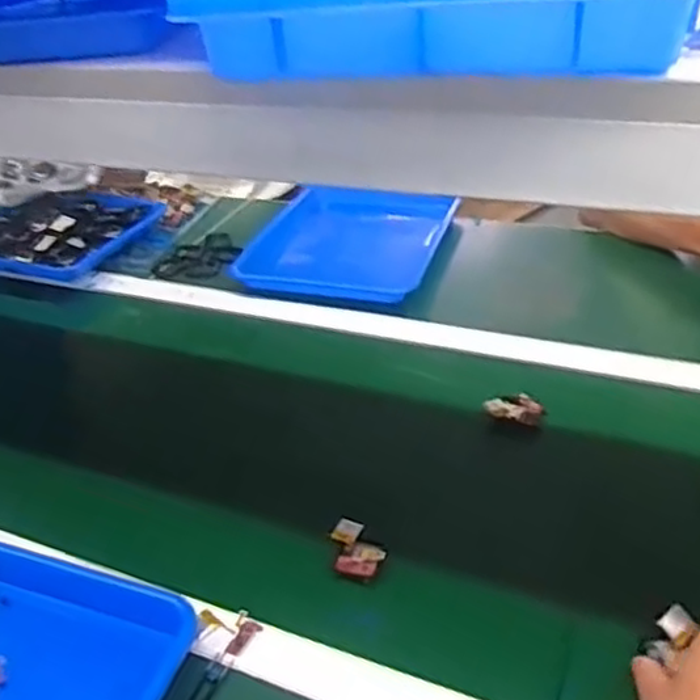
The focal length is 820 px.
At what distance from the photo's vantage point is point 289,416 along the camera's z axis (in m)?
1.467

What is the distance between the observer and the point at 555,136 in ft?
1.123

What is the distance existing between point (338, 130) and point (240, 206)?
92.9 centimetres

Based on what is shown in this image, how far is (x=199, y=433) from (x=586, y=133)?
4.534ft

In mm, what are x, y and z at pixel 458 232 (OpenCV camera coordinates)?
(148, -167, 1157)

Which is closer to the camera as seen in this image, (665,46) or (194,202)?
(665,46)

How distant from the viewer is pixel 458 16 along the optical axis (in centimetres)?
32.1

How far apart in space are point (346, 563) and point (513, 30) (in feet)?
1.474

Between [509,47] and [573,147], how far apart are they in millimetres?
50

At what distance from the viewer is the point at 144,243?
1149mm

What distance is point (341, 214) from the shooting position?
119.3 centimetres

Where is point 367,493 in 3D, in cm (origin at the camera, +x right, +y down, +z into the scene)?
(2.6, 24.5, 144.9)

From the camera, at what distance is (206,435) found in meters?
1.602

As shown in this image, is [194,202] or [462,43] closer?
[462,43]

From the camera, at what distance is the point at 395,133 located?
0.352 metres

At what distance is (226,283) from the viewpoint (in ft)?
3.382

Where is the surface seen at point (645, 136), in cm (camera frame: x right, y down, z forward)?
(11.6, -8.6, 33.4)

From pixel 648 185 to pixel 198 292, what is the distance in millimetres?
740

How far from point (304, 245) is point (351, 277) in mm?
85

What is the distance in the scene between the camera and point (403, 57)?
33.8 centimetres
